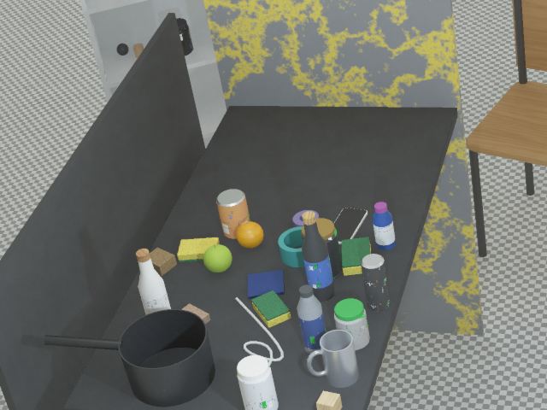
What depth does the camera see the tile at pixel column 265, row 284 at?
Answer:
roughly 3.30 metres
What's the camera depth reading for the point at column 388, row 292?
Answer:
roughly 3.15 metres
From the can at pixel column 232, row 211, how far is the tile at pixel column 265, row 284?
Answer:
roughly 0.23 metres
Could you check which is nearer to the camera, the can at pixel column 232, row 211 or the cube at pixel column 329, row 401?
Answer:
the cube
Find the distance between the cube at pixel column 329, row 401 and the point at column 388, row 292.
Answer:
roughly 0.37 metres
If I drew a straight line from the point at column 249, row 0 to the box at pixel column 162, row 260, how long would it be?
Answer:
roughly 0.84 metres
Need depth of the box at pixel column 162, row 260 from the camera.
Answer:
roughly 3.41 metres
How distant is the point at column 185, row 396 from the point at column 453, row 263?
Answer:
roughly 1.39 metres
